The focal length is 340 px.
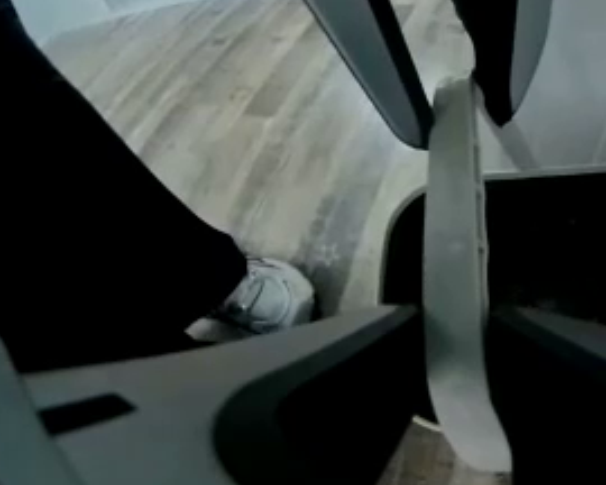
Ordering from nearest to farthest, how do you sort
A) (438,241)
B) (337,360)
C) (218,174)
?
(337,360) < (438,241) < (218,174)

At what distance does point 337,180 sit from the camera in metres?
0.614

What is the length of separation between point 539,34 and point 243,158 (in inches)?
27.38

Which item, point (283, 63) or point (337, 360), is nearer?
point (337, 360)

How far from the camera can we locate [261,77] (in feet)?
2.836

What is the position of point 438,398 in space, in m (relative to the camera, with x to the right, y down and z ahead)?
(0.042, 0.056, 0.113)

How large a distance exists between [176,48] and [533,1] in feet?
4.477

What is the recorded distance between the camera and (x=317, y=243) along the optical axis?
22.90 inches

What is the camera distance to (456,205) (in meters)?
0.116

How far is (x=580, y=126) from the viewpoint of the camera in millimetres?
280

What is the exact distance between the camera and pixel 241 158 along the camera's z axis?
29.58 inches

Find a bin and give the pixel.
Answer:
(591, 259)

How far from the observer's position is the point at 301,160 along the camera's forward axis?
2.211 feet

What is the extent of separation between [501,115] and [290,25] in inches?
40.12

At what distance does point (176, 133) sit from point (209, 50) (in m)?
0.364

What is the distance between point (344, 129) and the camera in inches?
26.00

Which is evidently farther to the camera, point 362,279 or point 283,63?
point 283,63

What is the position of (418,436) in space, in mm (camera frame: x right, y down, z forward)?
(121, 249, 408)
